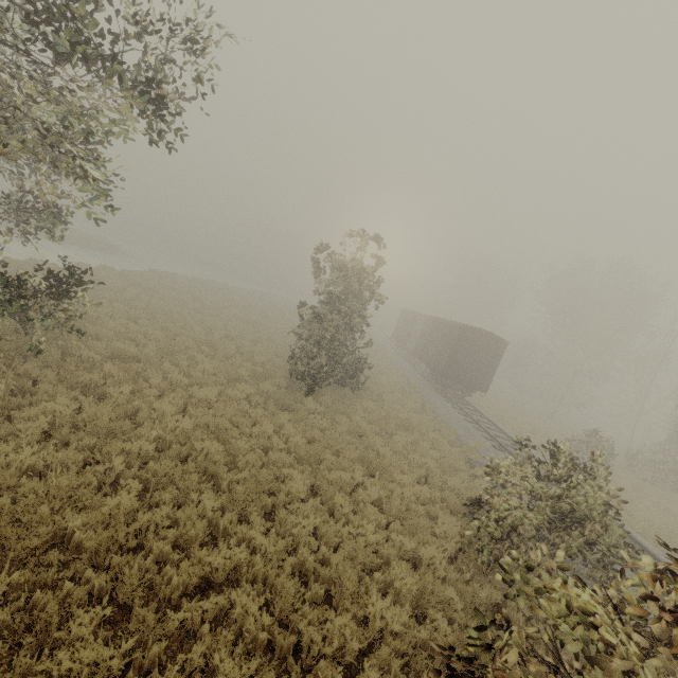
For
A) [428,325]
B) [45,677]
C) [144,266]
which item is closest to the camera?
[45,677]

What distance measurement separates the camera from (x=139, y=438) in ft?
24.7

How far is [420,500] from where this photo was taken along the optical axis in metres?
9.50

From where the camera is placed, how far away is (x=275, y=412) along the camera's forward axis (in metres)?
11.5

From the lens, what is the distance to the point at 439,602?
6.18 meters

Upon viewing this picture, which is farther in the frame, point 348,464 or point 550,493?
point 348,464

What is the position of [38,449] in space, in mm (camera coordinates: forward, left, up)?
(5824, 5160, -1902)

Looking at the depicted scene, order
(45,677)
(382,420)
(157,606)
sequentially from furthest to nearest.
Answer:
(382,420) → (157,606) → (45,677)

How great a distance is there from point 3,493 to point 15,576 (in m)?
1.82

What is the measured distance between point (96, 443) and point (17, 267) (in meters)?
15.5

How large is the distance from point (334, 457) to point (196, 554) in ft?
16.1

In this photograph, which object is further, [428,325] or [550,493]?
[428,325]

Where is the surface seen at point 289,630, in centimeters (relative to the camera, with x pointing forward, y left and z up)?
(464, 67, -400)

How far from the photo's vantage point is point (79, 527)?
498 centimetres

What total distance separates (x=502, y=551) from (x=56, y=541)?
7838mm

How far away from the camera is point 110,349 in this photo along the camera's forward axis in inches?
424

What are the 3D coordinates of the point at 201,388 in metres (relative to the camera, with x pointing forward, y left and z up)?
(11.16, 4.51, -1.62)

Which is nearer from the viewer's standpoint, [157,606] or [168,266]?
[157,606]

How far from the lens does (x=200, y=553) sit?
5.20m

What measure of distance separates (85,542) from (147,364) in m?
7.63

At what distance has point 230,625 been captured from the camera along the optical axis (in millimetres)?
4461

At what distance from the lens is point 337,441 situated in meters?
10.3
